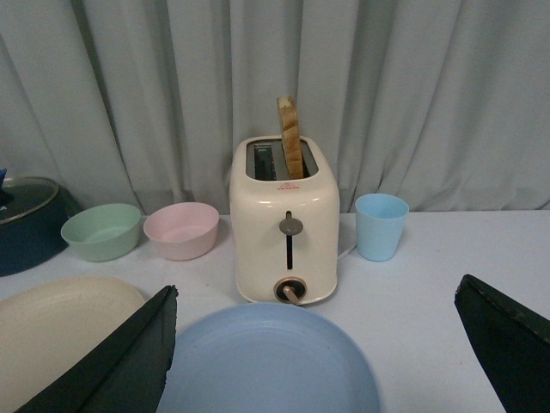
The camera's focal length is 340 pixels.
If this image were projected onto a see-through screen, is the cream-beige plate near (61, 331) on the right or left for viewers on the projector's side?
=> Left.
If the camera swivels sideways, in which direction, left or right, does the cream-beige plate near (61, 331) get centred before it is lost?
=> Left.
